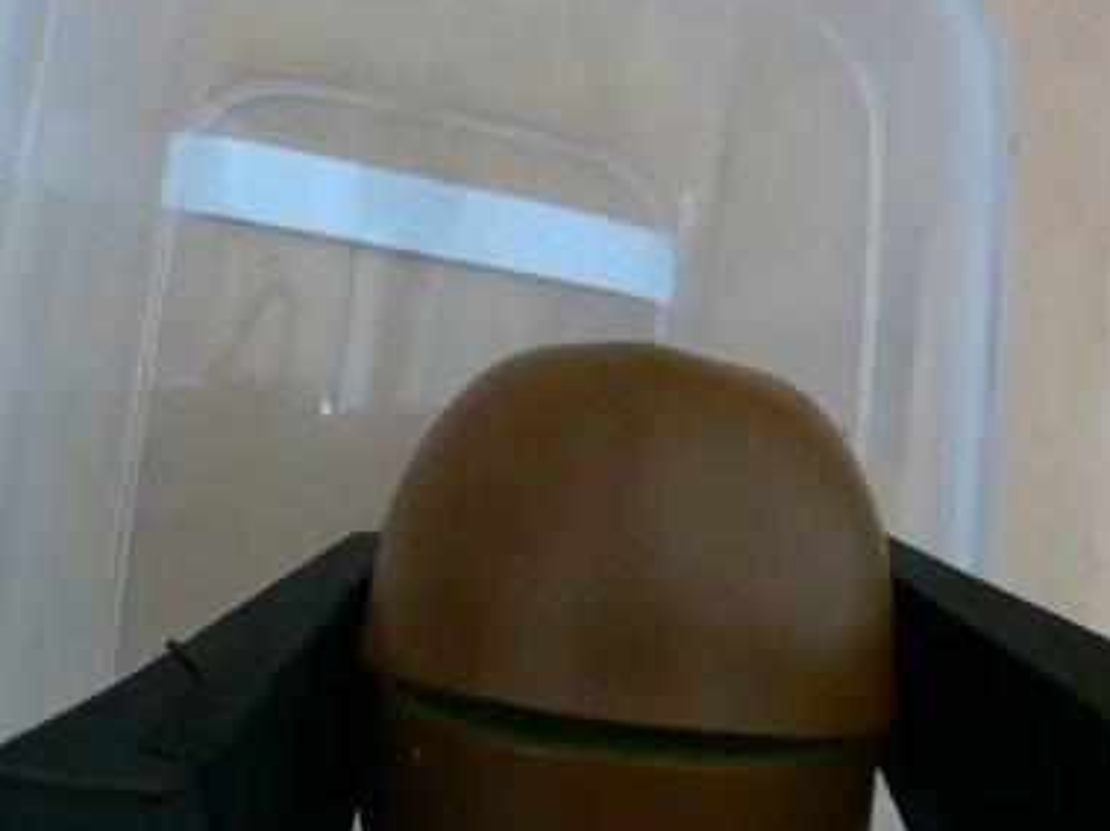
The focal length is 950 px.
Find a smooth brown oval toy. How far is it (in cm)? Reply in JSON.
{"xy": [626, 623], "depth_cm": 7.5}
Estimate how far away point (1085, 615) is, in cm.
19.1
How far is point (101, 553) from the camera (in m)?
0.132
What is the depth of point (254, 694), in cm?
6.7
